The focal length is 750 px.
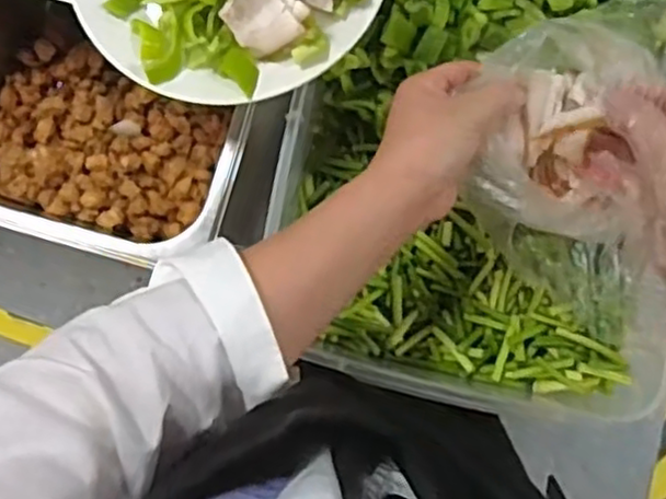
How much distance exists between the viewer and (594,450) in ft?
4.349

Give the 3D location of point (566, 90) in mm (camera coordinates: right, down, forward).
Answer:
(150, -106, 490)

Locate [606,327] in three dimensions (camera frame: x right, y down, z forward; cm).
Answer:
(18.9, 5.0, 55.5)

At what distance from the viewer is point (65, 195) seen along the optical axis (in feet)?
1.983

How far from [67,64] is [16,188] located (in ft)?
0.391

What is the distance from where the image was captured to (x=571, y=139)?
469mm

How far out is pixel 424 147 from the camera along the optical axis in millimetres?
439

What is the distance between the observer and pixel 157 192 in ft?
2.022

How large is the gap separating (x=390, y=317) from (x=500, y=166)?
0.504 feet

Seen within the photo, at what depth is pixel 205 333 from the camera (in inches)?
14.70

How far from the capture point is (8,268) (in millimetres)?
1466

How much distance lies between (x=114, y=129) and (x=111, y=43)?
0.154m

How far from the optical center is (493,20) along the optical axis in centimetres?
57.0

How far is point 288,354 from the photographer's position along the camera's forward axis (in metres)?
0.416

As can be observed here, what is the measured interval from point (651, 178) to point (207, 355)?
25.2 centimetres

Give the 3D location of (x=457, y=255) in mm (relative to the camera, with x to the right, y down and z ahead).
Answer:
(93, 1, 586)

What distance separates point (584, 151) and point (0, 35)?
0.497 m
